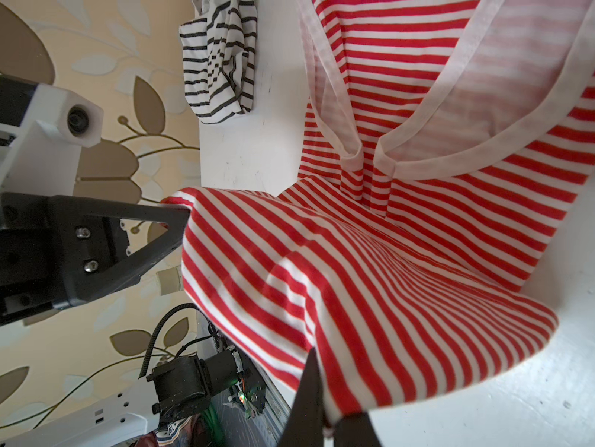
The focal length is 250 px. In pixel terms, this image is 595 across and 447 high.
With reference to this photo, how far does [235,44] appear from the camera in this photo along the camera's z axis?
0.34 m

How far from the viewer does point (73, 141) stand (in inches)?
8.48

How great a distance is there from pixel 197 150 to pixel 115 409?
1.696 ft

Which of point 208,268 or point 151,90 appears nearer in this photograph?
point 208,268

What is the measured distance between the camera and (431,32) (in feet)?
0.51

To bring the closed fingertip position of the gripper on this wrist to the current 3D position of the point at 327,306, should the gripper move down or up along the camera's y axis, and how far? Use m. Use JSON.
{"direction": "up", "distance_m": 0.018}

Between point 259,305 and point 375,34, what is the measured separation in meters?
0.21

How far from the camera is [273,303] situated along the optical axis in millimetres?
121

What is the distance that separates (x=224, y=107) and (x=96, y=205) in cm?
24.2

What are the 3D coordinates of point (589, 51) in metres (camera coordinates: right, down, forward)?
(0.139, -0.076, 0.100)

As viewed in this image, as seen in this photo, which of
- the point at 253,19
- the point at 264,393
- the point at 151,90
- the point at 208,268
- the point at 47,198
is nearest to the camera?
the point at 208,268

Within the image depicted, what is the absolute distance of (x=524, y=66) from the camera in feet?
0.39

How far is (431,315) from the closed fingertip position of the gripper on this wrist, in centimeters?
5.4

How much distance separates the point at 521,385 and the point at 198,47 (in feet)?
1.91

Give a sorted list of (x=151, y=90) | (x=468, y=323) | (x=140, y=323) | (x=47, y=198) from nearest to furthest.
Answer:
1. (x=468, y=323)
2. (x=47, y=198)
3. (x=151, y=90)
4. (x=140, y=323)

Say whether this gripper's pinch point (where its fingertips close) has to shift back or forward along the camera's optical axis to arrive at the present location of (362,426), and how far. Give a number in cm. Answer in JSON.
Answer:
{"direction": "back", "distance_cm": 3.5}

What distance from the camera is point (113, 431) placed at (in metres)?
0.39

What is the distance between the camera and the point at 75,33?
1.689 feet

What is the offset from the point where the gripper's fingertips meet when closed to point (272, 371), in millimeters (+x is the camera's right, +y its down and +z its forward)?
(-21, 13, 19)

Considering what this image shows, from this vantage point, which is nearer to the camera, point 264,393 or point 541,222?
point 541,222

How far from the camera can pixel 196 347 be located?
81.8 cm

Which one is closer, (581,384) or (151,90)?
(581,384)

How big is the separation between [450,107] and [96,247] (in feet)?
0.85

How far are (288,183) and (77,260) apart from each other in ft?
0.68

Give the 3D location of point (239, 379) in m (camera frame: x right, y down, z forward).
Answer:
(-0.109, 0.285, 0.510)

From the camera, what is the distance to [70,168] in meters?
0.22

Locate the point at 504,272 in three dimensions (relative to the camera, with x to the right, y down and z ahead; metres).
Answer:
(0.129, 0.029, 0.141)
